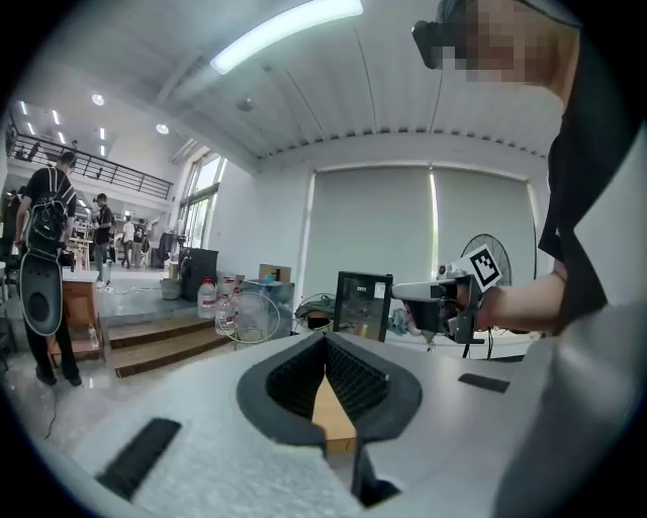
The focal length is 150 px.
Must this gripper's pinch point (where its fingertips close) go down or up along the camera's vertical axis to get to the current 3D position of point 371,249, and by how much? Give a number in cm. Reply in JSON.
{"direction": "up", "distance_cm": 15.7}

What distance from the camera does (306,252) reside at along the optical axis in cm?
231.8

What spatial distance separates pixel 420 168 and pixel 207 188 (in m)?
5.340

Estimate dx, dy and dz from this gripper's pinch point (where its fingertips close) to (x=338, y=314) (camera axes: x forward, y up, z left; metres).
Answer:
(0.989, -0.376, -0.108)

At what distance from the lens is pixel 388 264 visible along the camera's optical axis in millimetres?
1892

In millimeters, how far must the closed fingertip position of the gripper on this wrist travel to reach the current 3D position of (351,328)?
1074

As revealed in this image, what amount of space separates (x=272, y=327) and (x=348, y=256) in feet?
4.372

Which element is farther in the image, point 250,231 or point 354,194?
point 250,231

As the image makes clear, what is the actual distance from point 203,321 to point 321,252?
1.923 meters

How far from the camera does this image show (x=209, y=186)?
3712mm

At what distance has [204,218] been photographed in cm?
366.0

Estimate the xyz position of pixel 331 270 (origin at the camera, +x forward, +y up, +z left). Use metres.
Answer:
(2.154, -0.193, -0.119)

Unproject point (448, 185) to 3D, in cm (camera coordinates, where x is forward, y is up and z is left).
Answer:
(164.4, 99.3, -174.1)

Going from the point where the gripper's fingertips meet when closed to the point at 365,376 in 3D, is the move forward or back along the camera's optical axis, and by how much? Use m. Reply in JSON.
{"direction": "back", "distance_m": 0.043}

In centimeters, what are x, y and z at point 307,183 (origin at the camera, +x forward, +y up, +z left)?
(224.5, 115.4, 23.3)

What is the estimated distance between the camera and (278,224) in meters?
2.323

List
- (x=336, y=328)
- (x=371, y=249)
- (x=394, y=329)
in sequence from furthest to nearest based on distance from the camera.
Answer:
(x=371, y=249) > (x=394, y=329) > (x=336, y=328)

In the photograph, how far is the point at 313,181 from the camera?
7.845 ft

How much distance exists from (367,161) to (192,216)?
210.52 inches

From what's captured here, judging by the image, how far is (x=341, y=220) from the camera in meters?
2.173

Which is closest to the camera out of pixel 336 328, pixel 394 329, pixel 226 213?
pixel 336 328

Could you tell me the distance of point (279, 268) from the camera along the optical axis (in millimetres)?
2166

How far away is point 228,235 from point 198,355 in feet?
7.375

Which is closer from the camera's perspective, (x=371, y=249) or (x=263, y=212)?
(x=371, y=249)

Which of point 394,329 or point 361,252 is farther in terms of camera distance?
point 361,252

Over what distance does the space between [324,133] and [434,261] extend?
2337 mm

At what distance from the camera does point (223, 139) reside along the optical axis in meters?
1.765
